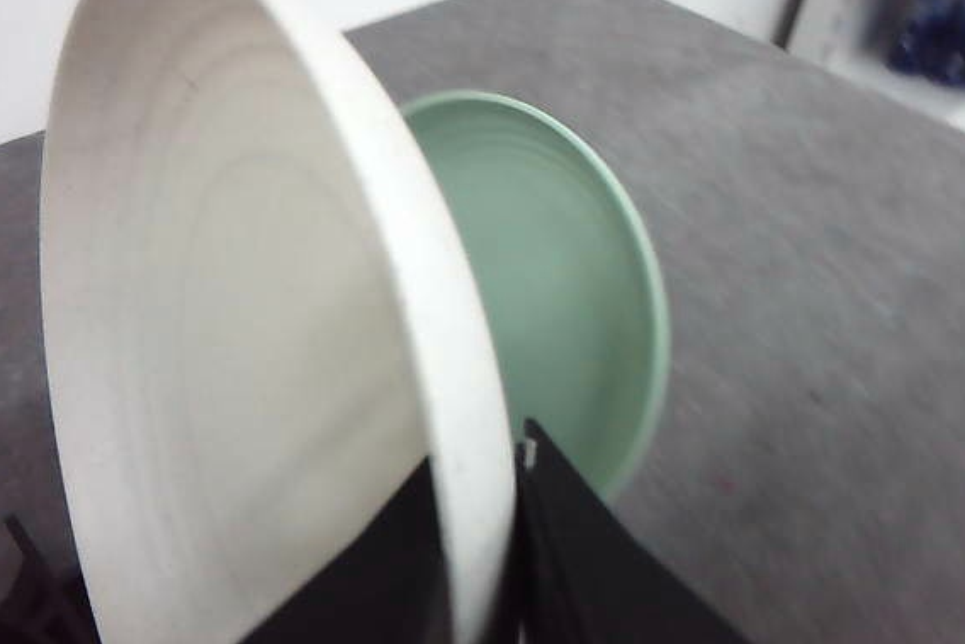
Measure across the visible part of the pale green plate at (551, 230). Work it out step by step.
Real size: about 16.1 cm
Edges: (499, 95), (628, 475)
Apparent size = sqrt((628 - 499)^2 + (475 - 95)^2) = 401 px
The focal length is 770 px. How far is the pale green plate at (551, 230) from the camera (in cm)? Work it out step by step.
Distance from the camera = focal length * real size / apparent size = 770 * 16.1 / 401 = 30.9 cm
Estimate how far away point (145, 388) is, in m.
0.216
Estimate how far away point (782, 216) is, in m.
0.586
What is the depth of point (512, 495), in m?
0.096
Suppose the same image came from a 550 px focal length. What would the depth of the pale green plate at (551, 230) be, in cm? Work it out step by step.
Distance from the camera = focal length * real size / apparent size = 550 * 16.1 / 401 = 22.1 cm
